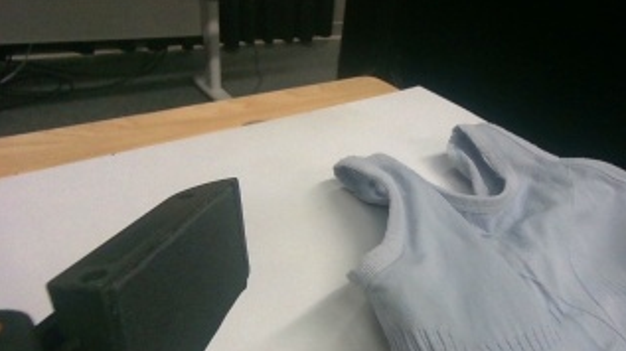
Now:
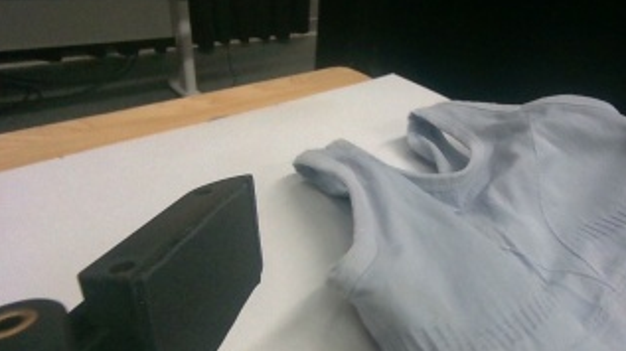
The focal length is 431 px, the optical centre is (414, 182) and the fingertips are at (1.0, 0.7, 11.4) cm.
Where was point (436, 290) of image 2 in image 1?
[447, 299]
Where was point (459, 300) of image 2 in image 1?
[466, 313]
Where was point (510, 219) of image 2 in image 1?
[536, 250]
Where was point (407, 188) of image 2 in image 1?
[441, 205]
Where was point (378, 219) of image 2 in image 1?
[408, 228]
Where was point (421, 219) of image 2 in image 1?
[448, 235]
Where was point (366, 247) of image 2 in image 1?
[391, 250]
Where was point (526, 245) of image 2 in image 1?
[547, 277]
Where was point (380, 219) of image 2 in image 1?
[410, 228]
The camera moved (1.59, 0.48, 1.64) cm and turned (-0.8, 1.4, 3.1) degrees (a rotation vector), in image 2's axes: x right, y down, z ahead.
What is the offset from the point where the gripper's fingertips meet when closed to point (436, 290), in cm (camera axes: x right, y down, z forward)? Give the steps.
Same point in image 1: (447, 299)
Lens distortion: small
Without the rotation = (447, 299) rotated by (0.8, -1.4, -3.1) degrees = (442, 291)
Shift in x = 442 − 436 = 6 px, too small to triangulate
Depth by eye ≈ 23.3 cm
Right of the camera = (x − centre x) × depth ÷ focal length = (436 − 414) × 23.3 ÷ 431 = 1.2 cm
Down from the camera = (y − centre y) × depth ÷ focal length = (290 − 182) × 23.3 ÷ 431 = 5.8 cm
From the fingertips = (right, down, depth) − fingertips = (1.2, 5.8, 23.3) − (1.0, 0.7, 11.4) = (0.2, 5.1, 11.9) cm
Is that point where the fingertips would close? no
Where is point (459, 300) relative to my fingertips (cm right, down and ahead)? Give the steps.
Same point in image 1: (466, 313)
Lens distortion: small
Without the rotation = (466, 313) rotated by (0.8, -1.4, -3.1) degrees = (462, 303)
Shift in x = 462 − 459 = 3 px, too small to triangulate
Depth by eye ≈ 23.1 cm
Right of the camera = (x − centre x) × depth ÷ focal length = (459 − 414) × 23.1 ÷ 431 = 2.4 cm
Down from the camera = (y − centre y) × depth ÷ focal length = (300 − 182) × 23.1 ÷ 431 = 6.3 cm
From the fingertips = (right, down, depth) − fingertips = (2.4, 6.3, 23.1) − (1.0, 0.7, 11.4) = (1.4, 5.6, 11.7) cm
Is that point where the fingertips would close? no
